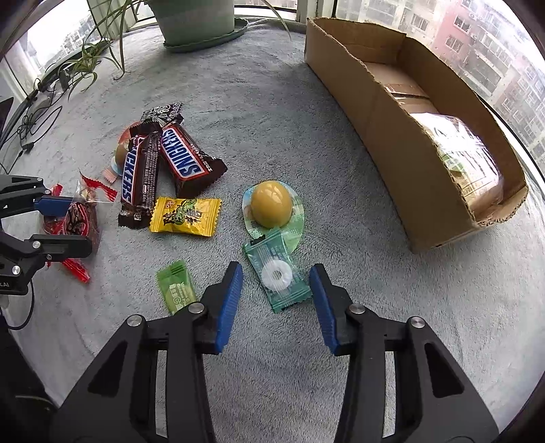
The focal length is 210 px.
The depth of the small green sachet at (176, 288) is 11.6 cm.
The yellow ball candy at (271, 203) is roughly 2.6 cm across.
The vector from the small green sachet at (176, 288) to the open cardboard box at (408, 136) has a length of 16.8 cm.
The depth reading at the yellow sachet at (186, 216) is 12.9 cm.
